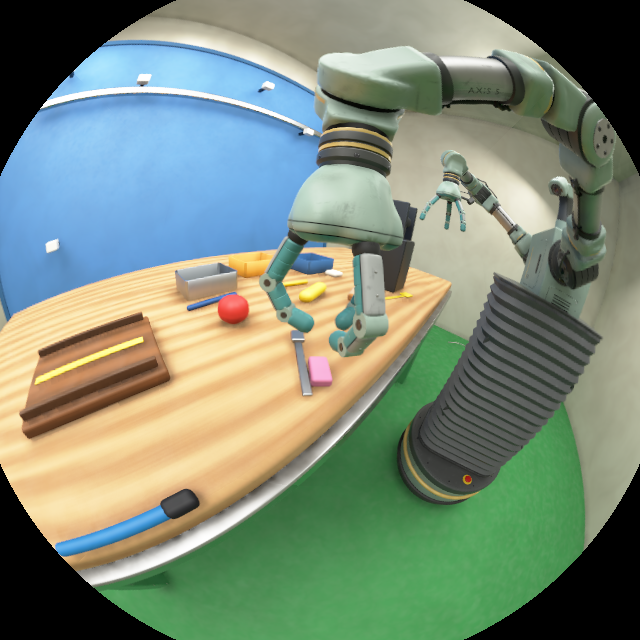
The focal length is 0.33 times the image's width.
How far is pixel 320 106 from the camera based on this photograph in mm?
110

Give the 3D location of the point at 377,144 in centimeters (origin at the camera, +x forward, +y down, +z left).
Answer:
(10.7, -12.1, -4.0)

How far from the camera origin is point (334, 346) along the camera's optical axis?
0.170m

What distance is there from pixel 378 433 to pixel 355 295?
44.74 inches

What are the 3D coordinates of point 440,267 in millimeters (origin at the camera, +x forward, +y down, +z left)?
(2206, -631, -1449)

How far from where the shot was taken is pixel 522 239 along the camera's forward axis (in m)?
0.515

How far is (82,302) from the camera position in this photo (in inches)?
12.59

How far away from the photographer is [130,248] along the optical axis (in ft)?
2.623

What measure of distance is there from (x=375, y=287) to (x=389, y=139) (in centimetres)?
12.5

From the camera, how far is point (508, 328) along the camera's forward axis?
42.1 centimetres

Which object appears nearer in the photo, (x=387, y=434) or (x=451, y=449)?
(x=451, y=449)

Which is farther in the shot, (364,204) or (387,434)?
(387,434)

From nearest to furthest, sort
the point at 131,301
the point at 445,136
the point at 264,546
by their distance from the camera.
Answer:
1. the point at 131,301
2. the point at 264,546
3. the point at 445,136

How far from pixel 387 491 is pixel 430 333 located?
6.207 feet

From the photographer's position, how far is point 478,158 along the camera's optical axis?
1416mm

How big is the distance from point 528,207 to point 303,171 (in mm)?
2417

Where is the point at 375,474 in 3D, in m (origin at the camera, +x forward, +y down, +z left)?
(0.795, 0.735, -0.264)

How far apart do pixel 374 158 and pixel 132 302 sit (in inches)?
22.07

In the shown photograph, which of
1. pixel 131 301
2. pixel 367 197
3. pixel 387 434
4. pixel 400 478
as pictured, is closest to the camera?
pixel 367 197

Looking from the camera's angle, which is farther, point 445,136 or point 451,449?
point 445,136

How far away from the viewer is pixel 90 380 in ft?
0.435

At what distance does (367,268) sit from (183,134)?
144.1 cm

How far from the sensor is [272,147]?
1.169m
